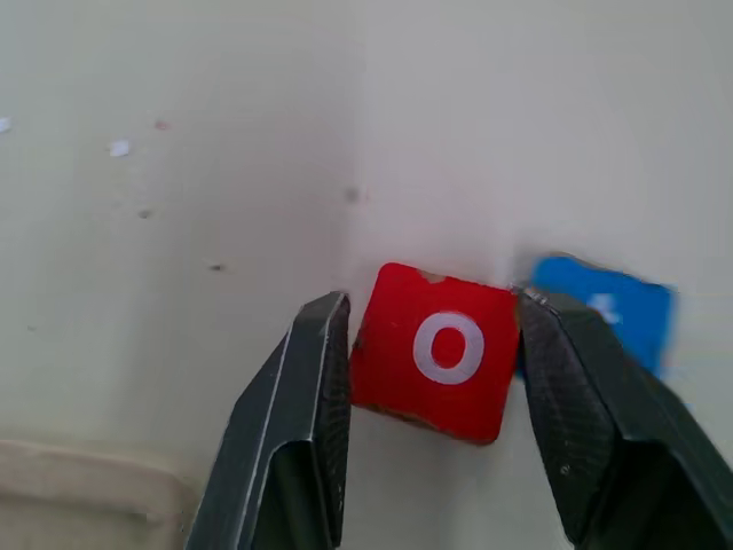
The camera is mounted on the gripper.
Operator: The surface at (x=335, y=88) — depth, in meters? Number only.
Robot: 0.132
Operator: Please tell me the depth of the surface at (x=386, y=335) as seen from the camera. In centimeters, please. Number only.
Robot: 10.0
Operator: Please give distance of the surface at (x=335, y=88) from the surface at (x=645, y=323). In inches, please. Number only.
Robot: 4.0
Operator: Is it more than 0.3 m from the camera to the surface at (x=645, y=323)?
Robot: No
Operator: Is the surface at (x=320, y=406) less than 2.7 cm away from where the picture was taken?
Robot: No
